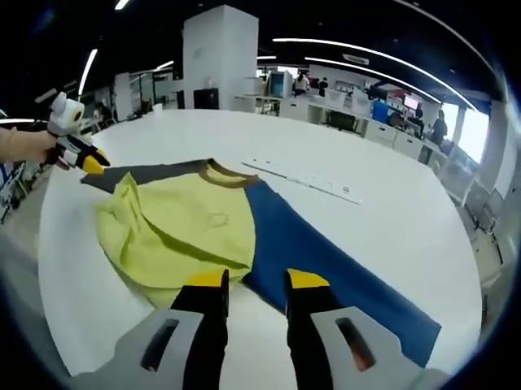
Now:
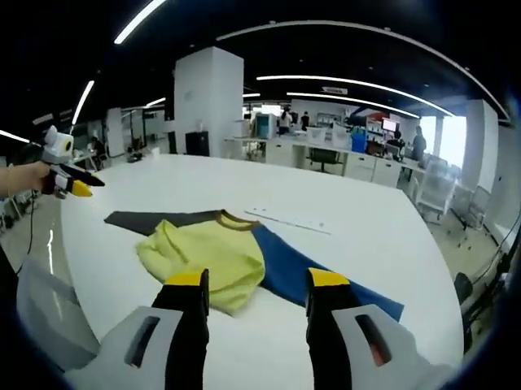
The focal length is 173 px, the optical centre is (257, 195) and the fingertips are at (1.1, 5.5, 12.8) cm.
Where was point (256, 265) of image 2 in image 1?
[243, 240]
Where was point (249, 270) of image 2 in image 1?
[231, 246]
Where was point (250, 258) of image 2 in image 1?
[234, 229]
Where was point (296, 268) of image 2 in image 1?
[300, 247]
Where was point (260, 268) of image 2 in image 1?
[247, 245]
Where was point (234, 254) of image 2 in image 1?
[212, 222]
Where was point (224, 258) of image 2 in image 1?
[197, 227]
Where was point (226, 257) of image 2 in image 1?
[201, 226]
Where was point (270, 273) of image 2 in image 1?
[261, 251]
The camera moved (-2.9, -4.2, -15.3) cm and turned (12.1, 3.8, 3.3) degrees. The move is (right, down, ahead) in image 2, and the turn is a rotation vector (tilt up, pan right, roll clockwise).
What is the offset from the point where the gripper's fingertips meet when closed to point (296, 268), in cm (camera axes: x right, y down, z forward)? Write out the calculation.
Match in image 1: (300, 247)
Lens distortion: too large to triangulate
Depth: about 34.4 cm
Right of the camera: about 8.5 cm
Down from the camera: about 15.9 cm
Offset = (right, down, depth) - fingertips = (8.5, 15.9, 34.4) - (1.1, 5.5, 12.8) = (7.4, 10.4, 21.6) cm
Is that point where the fingertips would close? no
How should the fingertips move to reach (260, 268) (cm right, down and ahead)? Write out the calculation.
Match in image 1: (247, 245)
Lens distortion: too large to triangulate
Depth: about 31.0 cm
Right of the camera: about 0.5 cm
Down from the camera: about 14.0 cm
Offset = (right, down, depth) - fingertips = (0.5, 14.0, 31.0) - (1.1, 5.5, 12.8) = (-0.6, 8.5, 18.2) cm
Is that point where the fingertips would close? no
